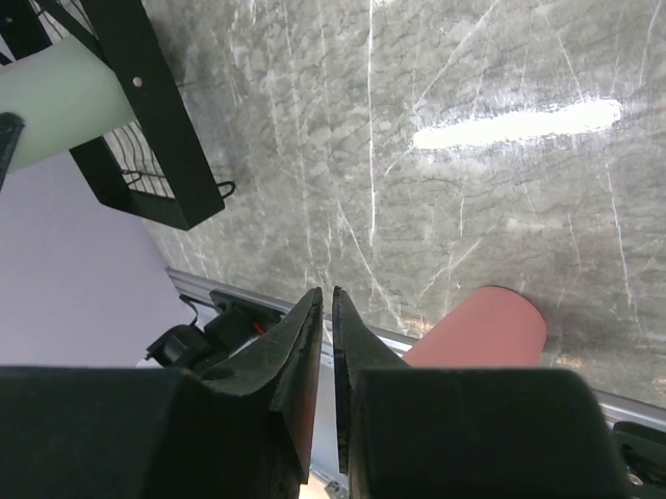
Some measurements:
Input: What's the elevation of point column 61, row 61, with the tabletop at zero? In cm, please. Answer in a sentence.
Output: Relative to the tabletop, the height of point column 61, row 61 is 10 cm.
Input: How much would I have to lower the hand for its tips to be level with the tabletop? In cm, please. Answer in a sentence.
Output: The tool tip's height over the tabletop is 15 cm.
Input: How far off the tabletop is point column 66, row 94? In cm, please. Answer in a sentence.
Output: Point column 66, row 94 is 11 cm above the tabletop.
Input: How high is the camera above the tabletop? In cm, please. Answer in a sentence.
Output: The camera is 22 cm above the tabletop.
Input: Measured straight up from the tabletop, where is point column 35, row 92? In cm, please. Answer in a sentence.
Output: Relative to the tabletop, the height of point column 35, row 92 is 13 cm.
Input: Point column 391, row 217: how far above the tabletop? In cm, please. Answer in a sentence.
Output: Point column 391, row 217 is 0 cm above the tabletop.
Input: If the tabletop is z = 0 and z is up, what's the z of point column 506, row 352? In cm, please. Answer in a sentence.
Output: Measured up from the tabletop, point column 506, row 352 is at 6 cm.
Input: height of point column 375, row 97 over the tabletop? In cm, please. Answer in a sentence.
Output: Point column 375, row 97 is 0 cm above the tabletop.
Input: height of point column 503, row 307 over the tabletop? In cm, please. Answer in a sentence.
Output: Point column 503, row 307 is 2 cm above the tabletop.
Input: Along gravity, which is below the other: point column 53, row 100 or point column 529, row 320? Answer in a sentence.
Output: The one that's lower is point column 529, row 320.
